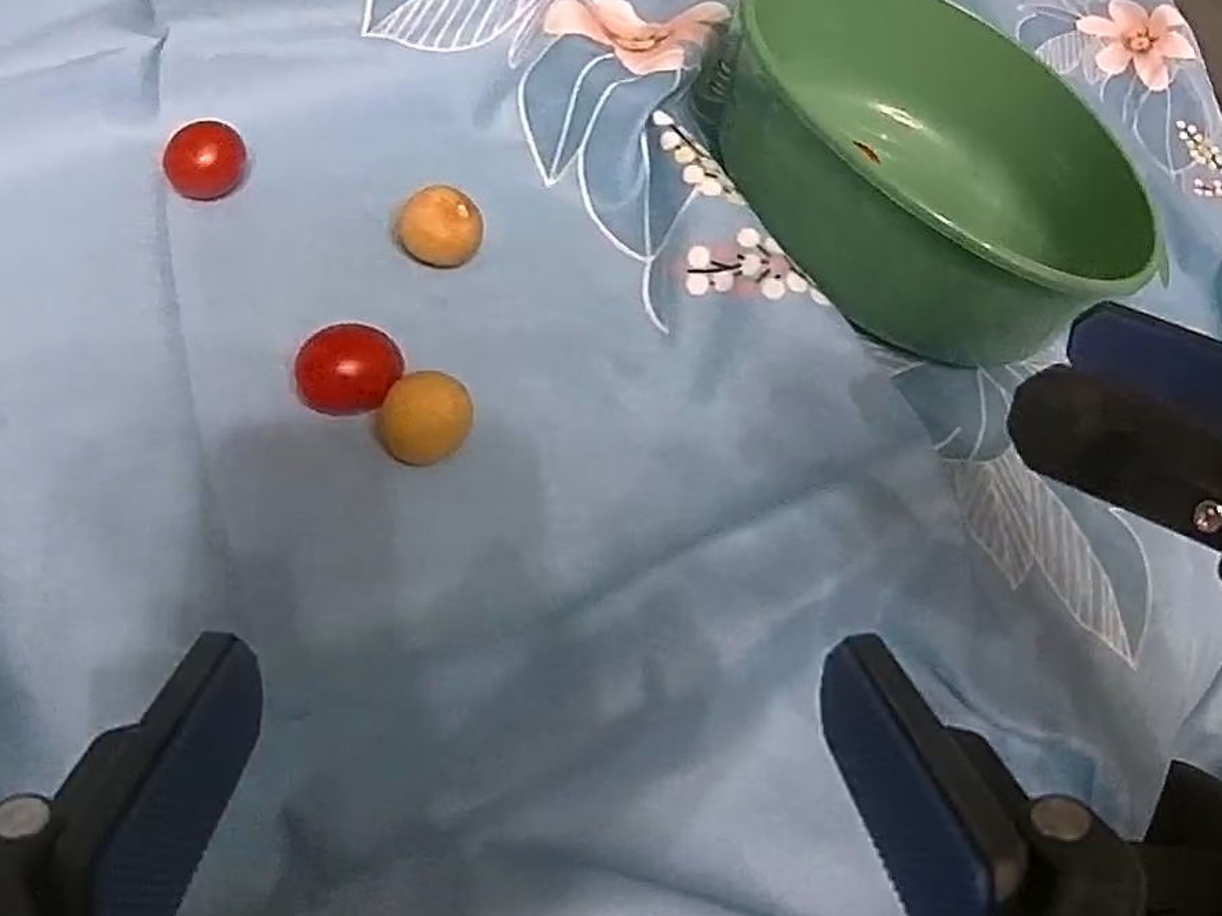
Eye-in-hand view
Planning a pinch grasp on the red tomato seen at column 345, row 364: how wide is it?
3.0 cm

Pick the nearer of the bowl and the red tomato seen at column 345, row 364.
the red tomato

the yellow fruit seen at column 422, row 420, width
2.4 cm

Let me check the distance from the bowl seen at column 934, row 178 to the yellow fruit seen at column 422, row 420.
30.3 cm

